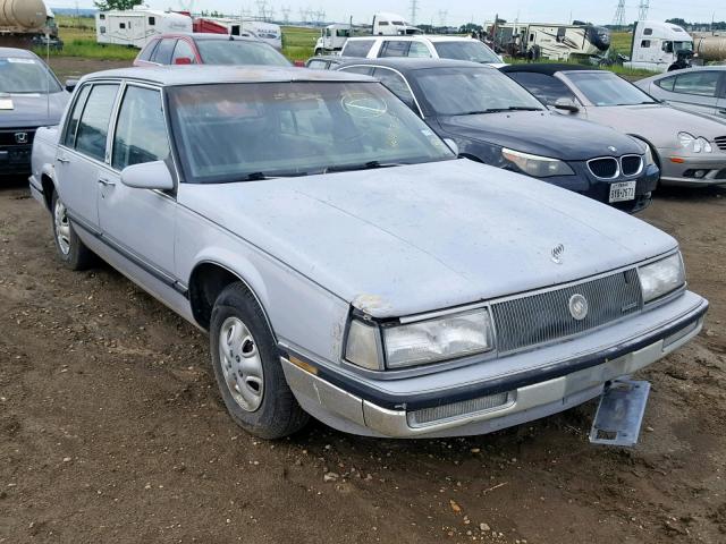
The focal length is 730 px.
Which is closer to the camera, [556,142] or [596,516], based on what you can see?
[596,516]

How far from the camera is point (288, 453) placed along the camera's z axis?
10.7 ft

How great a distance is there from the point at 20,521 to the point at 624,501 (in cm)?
237

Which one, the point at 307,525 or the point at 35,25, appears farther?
the point at 35,25

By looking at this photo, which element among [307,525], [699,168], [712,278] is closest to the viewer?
[307,525]

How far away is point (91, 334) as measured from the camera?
4.55 m

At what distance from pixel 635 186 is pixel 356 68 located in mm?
3513

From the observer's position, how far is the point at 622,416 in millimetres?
3244

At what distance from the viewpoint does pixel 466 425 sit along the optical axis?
2.74m

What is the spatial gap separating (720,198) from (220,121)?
741 centimetres

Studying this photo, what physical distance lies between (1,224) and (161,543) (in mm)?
5294

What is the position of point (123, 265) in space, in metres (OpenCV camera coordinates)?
(-1.46, -0.04, 4.43)

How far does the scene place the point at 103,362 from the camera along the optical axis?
417cm

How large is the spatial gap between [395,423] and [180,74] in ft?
8.54

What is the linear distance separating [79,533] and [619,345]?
221 centimetres

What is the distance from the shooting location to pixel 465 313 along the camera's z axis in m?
2.65

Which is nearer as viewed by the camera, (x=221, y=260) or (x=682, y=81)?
(x=221, y=260)

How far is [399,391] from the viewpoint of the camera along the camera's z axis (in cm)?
254

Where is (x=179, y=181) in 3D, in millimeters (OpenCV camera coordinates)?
(-906, -446, 3611)

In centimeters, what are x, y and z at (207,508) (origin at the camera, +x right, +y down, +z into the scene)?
(-62, 93, 288)

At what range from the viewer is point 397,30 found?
111 ft

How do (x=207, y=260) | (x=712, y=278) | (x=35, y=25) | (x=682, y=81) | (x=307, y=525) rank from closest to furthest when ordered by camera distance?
(x=307, y=525) → (x=207, y=260) → (x=712, y=278) → (x=682, y=81) → (x=35, y=25)

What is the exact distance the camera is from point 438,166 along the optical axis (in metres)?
4.18
